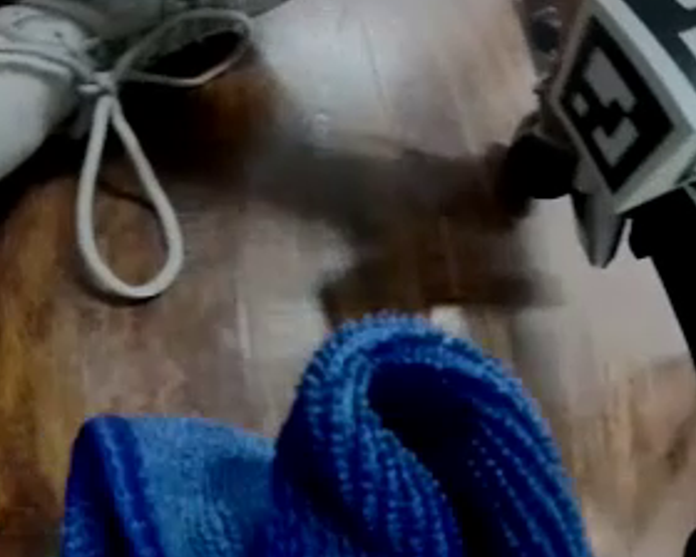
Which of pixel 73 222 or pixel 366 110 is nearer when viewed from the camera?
pixel 73 222

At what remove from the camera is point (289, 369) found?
0.18 metres

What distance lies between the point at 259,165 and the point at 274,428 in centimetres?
14.6

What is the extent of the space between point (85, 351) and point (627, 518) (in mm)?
381

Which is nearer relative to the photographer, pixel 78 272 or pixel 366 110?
pixel 78 272

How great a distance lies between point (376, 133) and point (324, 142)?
0.04 metres

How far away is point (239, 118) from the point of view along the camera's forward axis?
231 millimetres

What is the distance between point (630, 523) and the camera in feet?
0.67

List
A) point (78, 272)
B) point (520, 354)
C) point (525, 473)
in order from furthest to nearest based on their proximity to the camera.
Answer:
point (520, 354)
point (78, 272)
point (525, 473)

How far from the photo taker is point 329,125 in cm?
25.1

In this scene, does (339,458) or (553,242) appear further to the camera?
(553,242)

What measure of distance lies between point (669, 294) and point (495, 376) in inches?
7.07

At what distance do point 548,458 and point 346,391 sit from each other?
0.140 ft

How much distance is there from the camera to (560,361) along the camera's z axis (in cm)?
24.0

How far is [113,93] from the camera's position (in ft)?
0.53

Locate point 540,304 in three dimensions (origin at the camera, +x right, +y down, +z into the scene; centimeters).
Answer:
(14.0, 1.4, 25.4)

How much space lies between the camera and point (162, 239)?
0.18 meters

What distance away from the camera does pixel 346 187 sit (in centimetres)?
23.5

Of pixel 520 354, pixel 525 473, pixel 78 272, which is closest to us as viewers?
pixel 525 473

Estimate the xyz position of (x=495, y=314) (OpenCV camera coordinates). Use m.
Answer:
(0.097, 0.021, 0.235)

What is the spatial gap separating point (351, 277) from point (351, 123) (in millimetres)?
114

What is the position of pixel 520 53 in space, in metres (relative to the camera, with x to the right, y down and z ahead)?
(0.185, -0.269, 0.395)

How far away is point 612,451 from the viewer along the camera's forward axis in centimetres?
22.7
